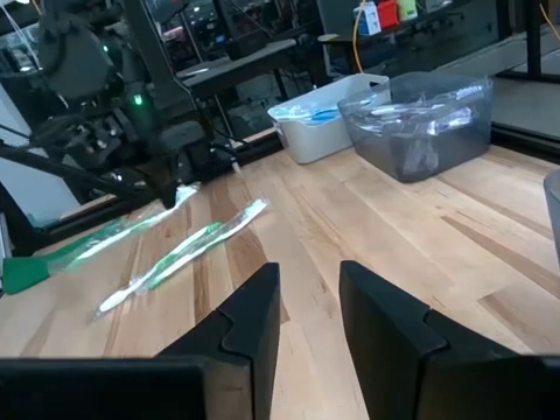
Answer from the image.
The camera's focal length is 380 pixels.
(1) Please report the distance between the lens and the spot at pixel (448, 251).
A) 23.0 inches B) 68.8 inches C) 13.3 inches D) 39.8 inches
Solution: C)
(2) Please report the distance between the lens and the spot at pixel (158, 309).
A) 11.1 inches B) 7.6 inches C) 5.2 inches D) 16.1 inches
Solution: D)
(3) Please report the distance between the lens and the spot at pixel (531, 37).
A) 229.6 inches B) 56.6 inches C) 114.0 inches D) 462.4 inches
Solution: C)
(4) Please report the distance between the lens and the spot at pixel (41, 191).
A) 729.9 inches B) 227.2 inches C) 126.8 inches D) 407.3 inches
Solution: C)
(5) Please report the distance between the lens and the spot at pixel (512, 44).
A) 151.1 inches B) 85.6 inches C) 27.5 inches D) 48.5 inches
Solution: A)
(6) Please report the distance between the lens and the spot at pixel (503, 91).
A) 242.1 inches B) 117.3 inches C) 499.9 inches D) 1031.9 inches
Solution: B)
